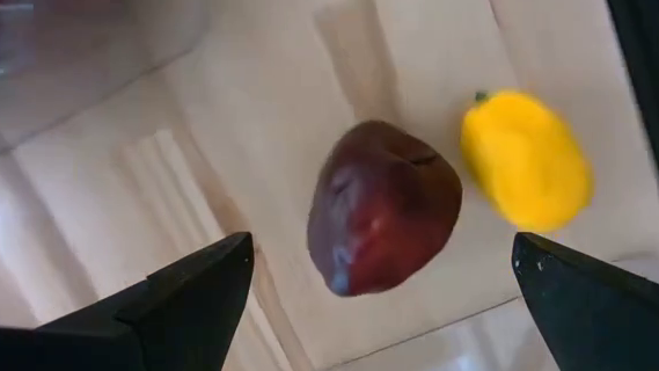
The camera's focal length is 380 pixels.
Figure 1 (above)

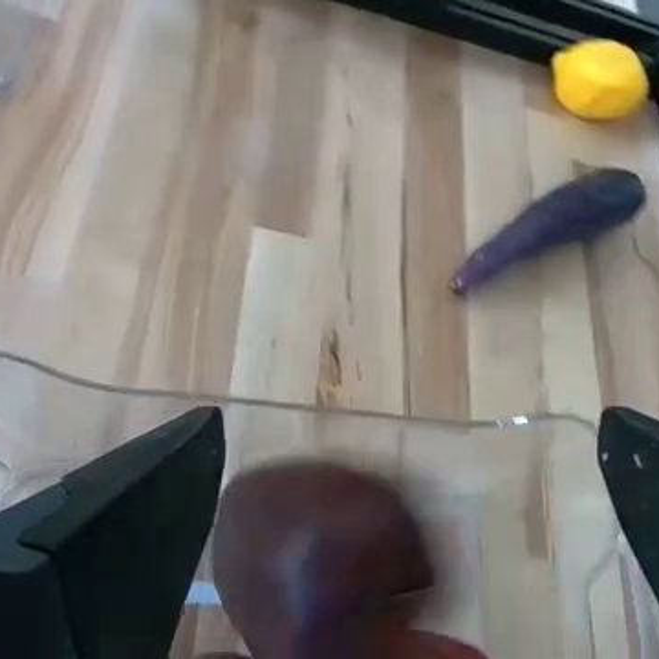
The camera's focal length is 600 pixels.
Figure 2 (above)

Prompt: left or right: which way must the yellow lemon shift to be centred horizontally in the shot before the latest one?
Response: left

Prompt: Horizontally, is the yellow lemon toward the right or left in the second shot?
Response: right

